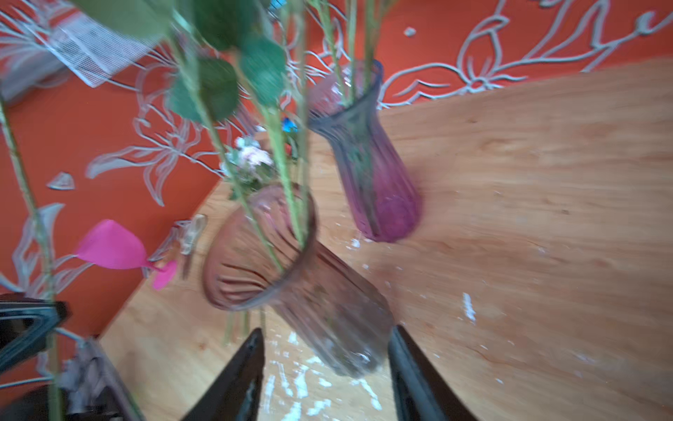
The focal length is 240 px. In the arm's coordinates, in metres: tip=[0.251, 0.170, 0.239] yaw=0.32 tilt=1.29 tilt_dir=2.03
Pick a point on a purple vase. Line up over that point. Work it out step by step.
Purple vase: pixel (384, 199)
Going straight down, the gripper lands at: (430, 413)
Gap right in the picture: about 0.013 m, after correcting for the viewing angle (in raw pixels, the point is left of the landing spot)
Gap up in the picture: about 0.202 m
Picture right, in the arm's axes = (cos(yaw), sin(yaw)) = (cos(0.32), sin(0.32)) = (0.949, 0.315)
Picture up, in the arm's axes = (-sin(yaw), cos(yaw)) = (-0.315, 0.949)
Move = gap right * picture right + gap up * picture up = 0.013 * (0.949, 0.315) + 0.202 * (-0.315, 0.949) = (-0.051, 0.196) m
Goal = tip + move = (0.251, 0.170) + (-0.051, 0.196) = (0.200, 0.366) m
Distance to move = sqrt((-0.051)^2 + 0.196^2) = 0.203 m
Already lined up (within 0.02 m)? 0.203 >= 0.02, so no
